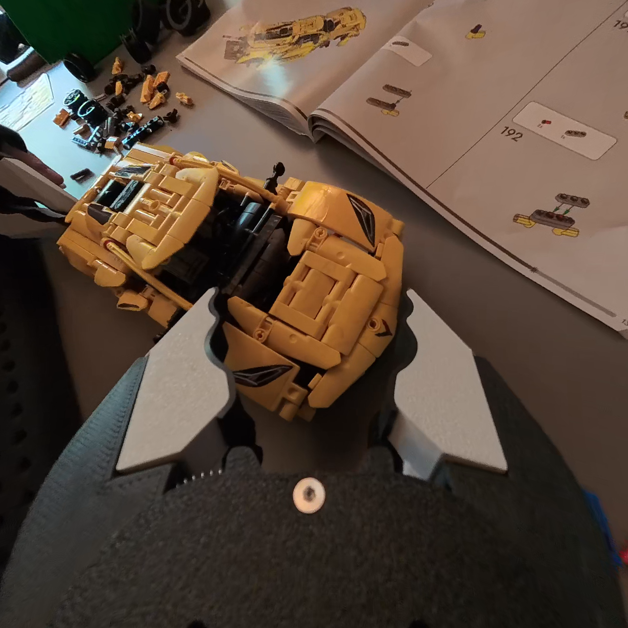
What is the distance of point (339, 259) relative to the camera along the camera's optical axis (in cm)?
13.9

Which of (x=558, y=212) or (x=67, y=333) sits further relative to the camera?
(x=67, y=333)

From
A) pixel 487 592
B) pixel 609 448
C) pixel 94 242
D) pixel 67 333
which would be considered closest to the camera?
pixel 487 592

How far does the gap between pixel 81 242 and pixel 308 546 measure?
24.1cm

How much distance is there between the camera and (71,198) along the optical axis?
0.219 meters

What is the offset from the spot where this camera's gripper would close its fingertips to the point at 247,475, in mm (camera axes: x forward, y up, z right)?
(-100, -47, -13)

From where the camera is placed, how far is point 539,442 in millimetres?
62

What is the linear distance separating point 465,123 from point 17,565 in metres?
0.264

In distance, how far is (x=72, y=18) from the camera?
36.7 cm

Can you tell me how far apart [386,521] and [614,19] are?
1.038 feet

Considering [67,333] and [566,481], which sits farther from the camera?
[67,333]

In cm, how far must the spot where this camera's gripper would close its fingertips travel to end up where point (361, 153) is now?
11.5

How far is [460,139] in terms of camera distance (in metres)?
0.175

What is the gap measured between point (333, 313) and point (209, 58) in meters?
0.375

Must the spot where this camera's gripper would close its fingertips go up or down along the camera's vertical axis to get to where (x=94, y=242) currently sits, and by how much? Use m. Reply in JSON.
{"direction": "up", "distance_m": 0.036}

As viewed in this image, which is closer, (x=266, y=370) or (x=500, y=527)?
(x=500, y=527)

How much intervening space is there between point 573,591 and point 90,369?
0.282m

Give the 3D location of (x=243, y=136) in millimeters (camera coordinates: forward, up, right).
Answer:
(259, 174, -70)

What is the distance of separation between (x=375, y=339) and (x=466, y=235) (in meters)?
0.093

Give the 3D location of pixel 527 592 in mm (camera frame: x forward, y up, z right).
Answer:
(39, -41, 31)

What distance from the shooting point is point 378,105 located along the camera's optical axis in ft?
0.617

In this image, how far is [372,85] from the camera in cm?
19.3

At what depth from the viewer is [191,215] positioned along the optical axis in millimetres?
141

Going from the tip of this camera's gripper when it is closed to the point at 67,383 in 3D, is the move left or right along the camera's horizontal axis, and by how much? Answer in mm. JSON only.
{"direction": "left", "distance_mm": 196}

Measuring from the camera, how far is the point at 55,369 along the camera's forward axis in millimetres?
213

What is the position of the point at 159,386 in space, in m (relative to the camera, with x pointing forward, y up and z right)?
(0.076, -0.021, -0.045)

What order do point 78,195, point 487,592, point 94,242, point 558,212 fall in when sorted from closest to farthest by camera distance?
point 487,592
point 558,212
point 94,242
point 78,195
